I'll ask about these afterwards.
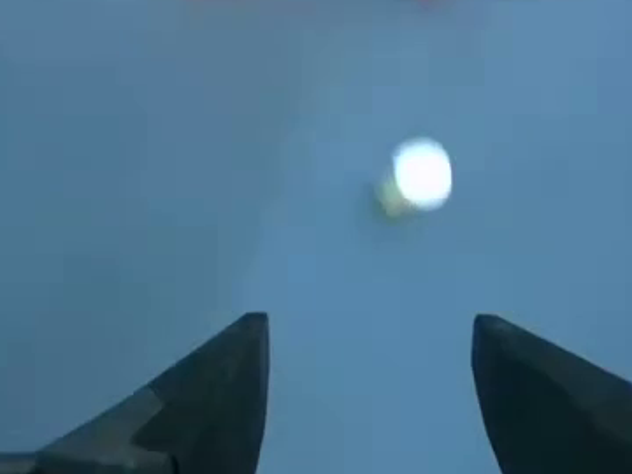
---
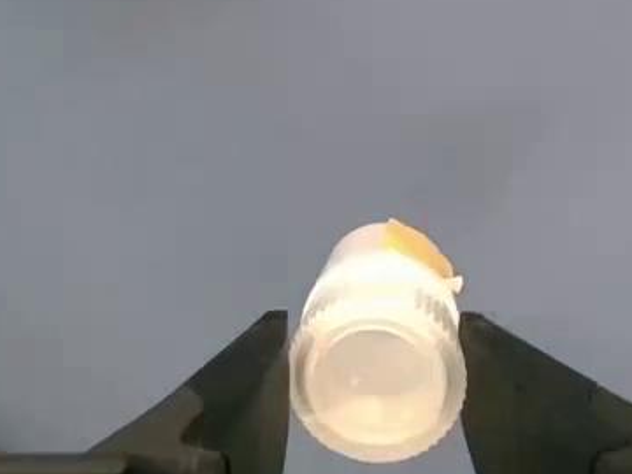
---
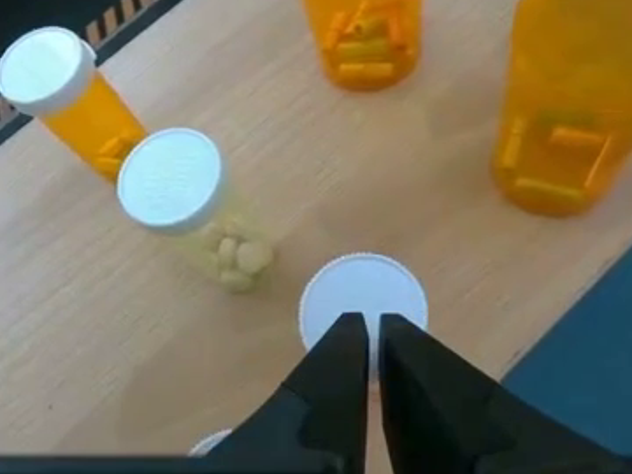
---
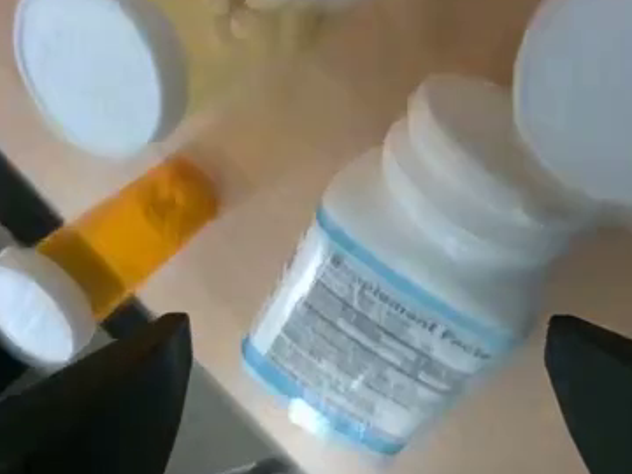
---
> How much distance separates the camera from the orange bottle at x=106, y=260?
5.3 inches
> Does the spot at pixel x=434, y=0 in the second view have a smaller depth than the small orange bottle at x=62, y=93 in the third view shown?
no
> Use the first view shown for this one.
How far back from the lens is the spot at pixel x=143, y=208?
12.0 inches
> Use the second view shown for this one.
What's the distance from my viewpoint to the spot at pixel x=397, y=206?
7.9 inches
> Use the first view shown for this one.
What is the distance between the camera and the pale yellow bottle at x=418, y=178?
10.4 inches
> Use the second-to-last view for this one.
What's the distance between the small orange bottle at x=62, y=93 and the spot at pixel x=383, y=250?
4.1 inches
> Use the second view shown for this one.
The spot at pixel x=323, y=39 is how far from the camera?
7.2 inches
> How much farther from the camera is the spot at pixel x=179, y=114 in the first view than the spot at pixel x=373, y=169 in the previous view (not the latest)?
4.5 inches
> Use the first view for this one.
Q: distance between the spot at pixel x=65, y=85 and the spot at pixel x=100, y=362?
5.8 inches
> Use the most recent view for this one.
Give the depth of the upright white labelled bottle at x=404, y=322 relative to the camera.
3.9 inches
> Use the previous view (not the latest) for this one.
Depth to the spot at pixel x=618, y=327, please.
11.6 inches
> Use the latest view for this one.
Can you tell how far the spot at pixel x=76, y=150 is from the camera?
6.4 inches
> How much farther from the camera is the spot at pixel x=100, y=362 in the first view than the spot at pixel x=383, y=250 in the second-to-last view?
4.4 inches
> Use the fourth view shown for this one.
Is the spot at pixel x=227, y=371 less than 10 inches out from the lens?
yes
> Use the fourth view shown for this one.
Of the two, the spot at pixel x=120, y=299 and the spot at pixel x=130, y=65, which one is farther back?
the spot at pixel x=120, y=299
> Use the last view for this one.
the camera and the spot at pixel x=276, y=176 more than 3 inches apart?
yes
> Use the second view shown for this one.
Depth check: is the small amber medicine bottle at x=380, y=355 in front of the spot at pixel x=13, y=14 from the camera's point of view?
yes
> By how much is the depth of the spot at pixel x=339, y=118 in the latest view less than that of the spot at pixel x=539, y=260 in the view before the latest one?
1.8 inches
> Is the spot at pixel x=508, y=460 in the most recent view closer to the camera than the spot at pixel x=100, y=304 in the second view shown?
yes
